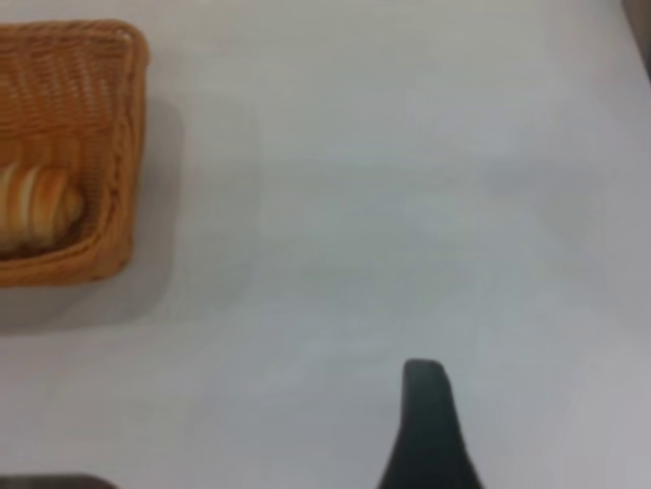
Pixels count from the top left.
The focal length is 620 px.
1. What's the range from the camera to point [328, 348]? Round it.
Approx. 43 cm.
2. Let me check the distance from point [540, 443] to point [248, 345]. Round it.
Approx. 20 cm.
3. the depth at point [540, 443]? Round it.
Approx. 40 cm.
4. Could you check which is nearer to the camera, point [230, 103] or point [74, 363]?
Point [74, 363].
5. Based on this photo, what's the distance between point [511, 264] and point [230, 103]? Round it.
Approx. 26 cm.
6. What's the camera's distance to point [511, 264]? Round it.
Approx. 45 cm.
